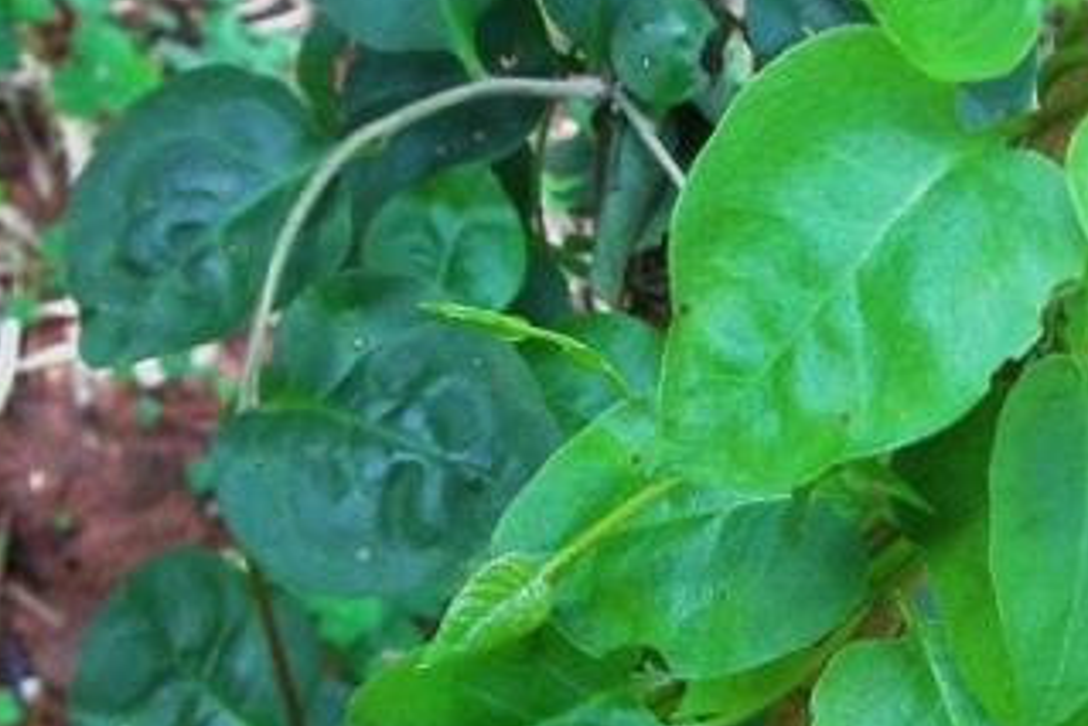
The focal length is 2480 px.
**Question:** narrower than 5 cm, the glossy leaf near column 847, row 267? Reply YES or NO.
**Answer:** NO.

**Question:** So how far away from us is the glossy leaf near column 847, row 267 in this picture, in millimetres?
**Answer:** 495 mm.

